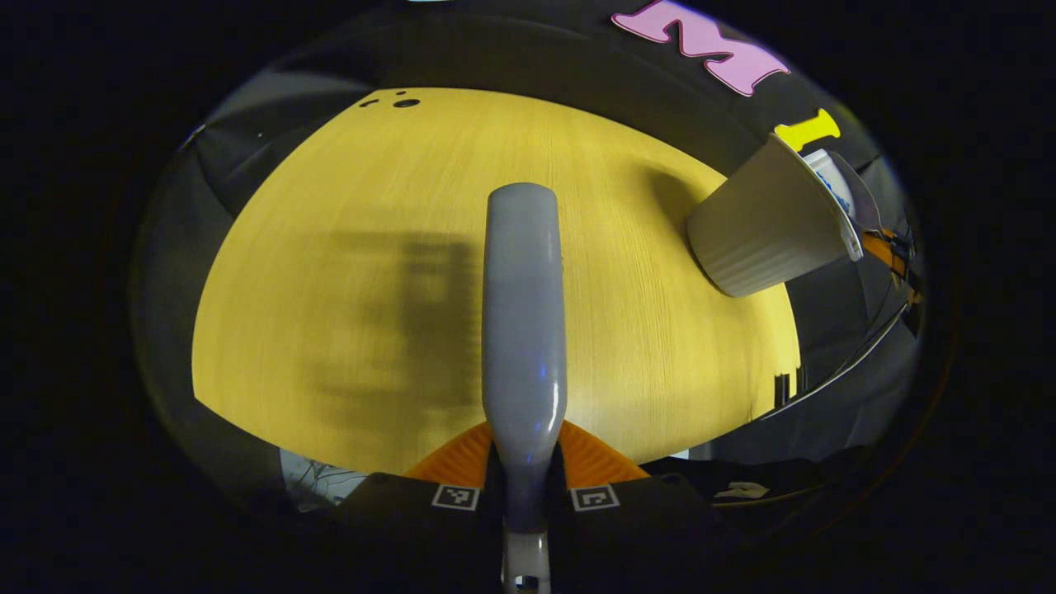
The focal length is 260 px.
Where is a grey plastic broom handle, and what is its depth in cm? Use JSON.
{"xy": [525, 314], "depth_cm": 10.4}
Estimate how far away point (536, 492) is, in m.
0.09
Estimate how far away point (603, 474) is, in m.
0.08
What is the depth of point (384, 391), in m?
0.17
